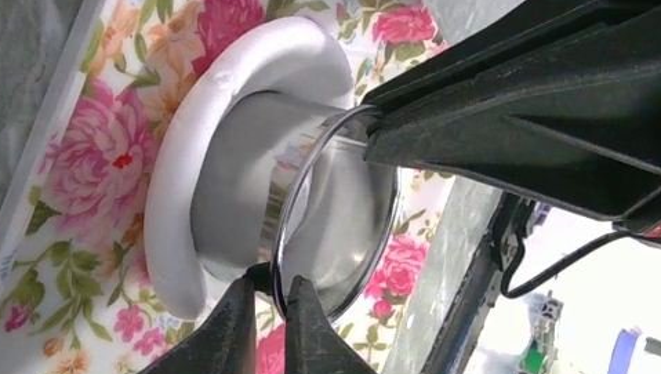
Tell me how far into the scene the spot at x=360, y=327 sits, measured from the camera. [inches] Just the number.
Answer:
10.9
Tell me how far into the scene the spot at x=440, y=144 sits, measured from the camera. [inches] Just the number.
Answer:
6.4
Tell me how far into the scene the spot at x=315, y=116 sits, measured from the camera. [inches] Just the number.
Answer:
6.0
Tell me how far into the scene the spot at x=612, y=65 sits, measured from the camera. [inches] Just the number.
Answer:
5.4
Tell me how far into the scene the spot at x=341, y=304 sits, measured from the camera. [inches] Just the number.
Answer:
6.6
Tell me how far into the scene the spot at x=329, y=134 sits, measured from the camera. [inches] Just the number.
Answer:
5.8
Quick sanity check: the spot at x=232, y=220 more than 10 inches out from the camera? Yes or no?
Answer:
No
